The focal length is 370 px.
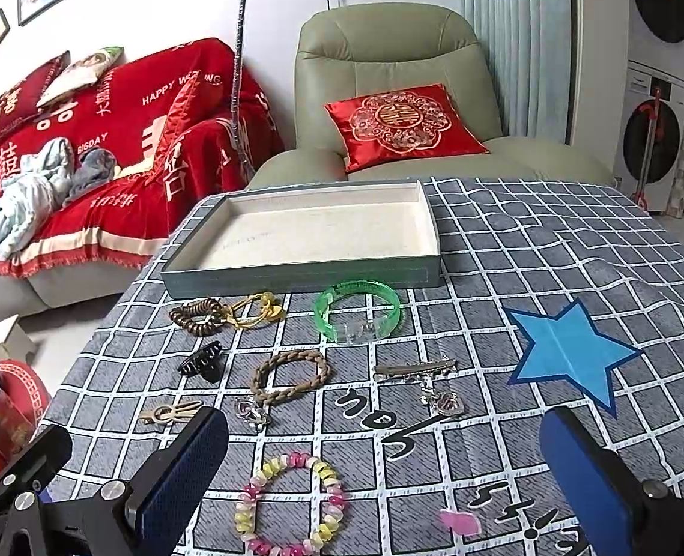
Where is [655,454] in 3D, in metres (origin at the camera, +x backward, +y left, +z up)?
(-0.162, -0.211, -0.117)

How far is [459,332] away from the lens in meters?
0.291

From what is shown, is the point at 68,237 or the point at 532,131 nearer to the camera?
the point at 68,237

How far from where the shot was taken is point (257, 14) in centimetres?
144.5

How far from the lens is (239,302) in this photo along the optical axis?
0.358 metres

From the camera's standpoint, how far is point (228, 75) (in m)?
1.422

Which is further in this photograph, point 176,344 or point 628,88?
point 628,88

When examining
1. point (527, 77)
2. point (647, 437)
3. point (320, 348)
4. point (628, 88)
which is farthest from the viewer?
point (628, 88)

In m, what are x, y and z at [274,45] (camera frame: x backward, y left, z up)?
(-1.531, 0.358, 1.132)

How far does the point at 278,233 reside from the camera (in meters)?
0.470

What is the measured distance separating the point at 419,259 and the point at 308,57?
124.3 centimetres

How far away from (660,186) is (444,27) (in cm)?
153.2

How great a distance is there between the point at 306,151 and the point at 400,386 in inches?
36.52

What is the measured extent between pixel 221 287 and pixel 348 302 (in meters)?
0.133

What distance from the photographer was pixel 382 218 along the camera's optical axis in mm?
478

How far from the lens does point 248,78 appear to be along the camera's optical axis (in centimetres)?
150.0

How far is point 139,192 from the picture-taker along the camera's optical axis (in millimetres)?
1061

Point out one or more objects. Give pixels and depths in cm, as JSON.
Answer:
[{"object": "blue star", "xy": [573, 352], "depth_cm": 25.5}, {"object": "heart charm", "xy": [444, 403], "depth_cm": 23.4}, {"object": "silver bar clip", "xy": [417, 368], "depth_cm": 25.8}]
